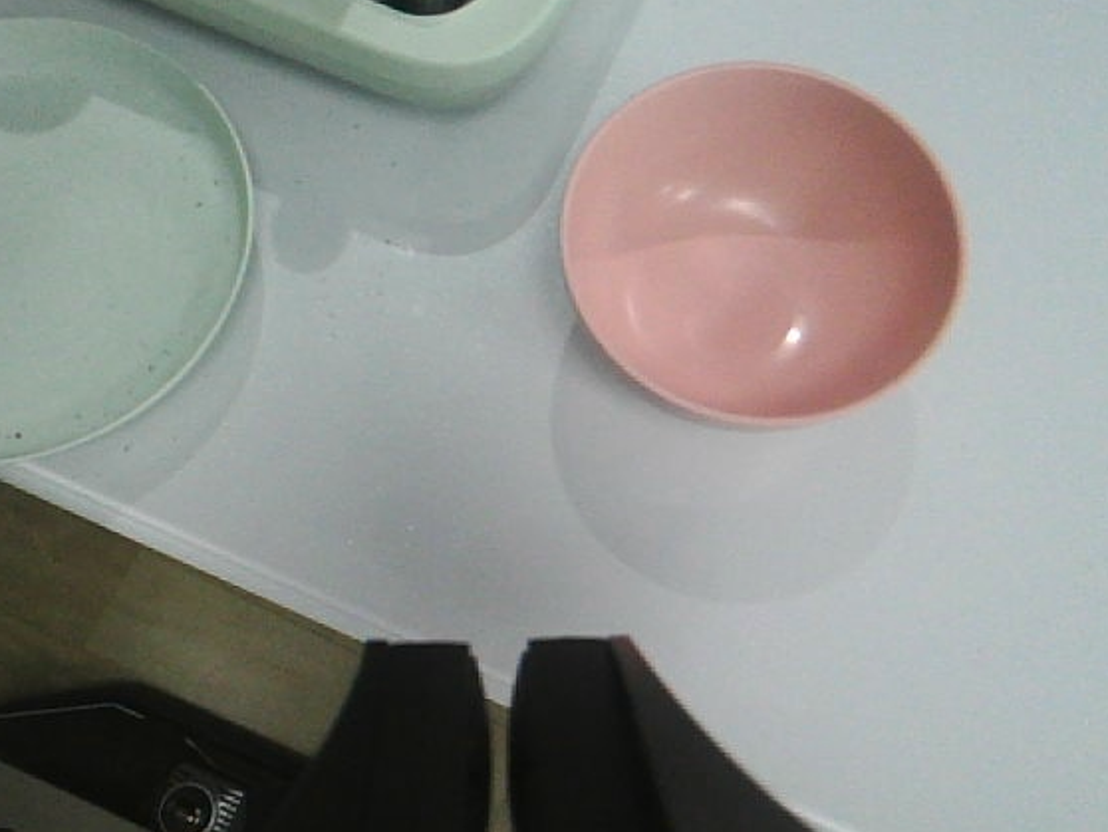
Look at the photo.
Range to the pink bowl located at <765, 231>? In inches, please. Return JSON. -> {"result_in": 14.8}
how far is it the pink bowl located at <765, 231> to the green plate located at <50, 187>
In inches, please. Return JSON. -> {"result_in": 11.0}
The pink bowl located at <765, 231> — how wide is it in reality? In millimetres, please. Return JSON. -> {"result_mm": 136}
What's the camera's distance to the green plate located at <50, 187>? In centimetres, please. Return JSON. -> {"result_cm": 39.1}
